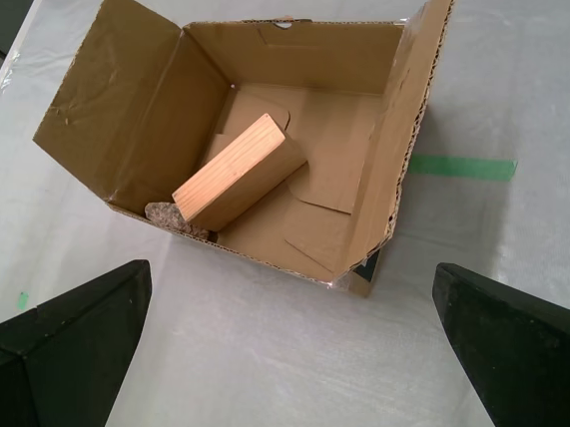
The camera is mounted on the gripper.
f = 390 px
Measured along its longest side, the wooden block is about 121 mm.
